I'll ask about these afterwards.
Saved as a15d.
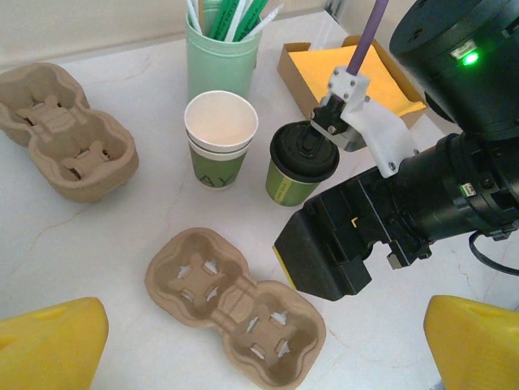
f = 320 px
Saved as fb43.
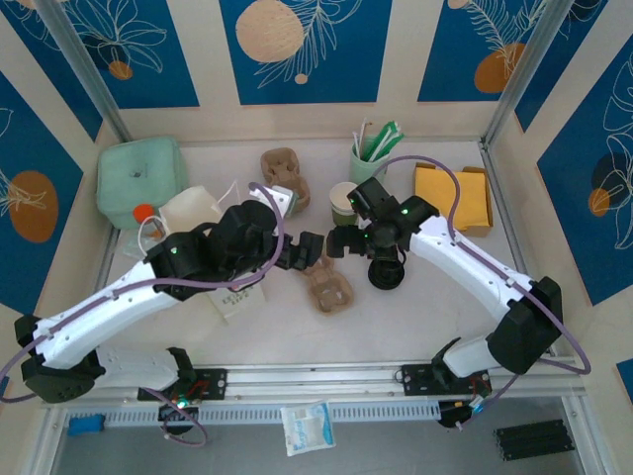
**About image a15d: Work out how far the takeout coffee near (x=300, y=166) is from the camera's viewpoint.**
roughly 0.382m

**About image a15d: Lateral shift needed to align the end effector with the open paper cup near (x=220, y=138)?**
left 0.051m

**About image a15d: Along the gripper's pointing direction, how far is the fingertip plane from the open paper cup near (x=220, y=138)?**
roughly 0.301m

